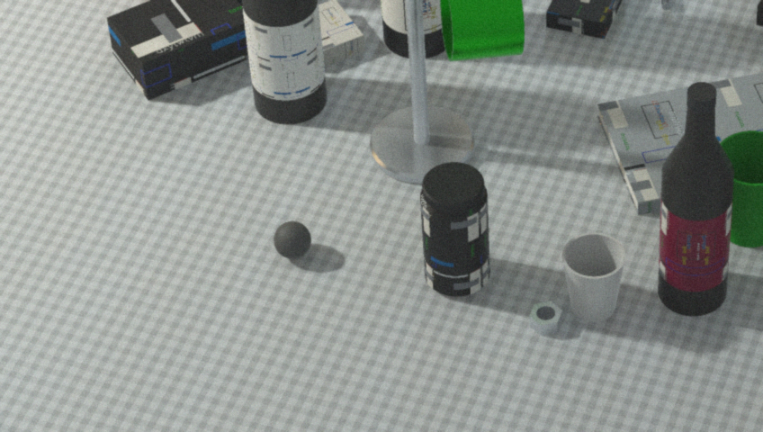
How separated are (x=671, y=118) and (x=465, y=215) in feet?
1.211

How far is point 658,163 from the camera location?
296.9cm

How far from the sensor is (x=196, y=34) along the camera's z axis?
310.7 cm

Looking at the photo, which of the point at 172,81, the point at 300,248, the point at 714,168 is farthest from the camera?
the point at 172,81

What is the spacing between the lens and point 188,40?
122.04 inches

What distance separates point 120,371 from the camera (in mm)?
2817

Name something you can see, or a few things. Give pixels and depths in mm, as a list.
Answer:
- jar (455, 229): 2782 mm
- cup (593, 274): 2846 mm

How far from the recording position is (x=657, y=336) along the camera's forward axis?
281.1cm

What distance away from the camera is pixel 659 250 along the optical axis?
2816mm

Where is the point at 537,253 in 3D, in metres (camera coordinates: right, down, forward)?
(0.176, 0.042, 2.907)

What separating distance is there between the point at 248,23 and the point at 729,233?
62.1 cm

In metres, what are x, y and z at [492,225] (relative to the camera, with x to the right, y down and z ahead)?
(0.127, 0.011, 2.941)

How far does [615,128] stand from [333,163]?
1.094 feet

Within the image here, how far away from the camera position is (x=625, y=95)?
3.080 metres

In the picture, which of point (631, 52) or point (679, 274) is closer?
point (679, 274)

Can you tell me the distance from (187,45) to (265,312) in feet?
1.316

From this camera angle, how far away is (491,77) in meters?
3.115

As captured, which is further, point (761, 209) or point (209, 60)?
point (209, 60)
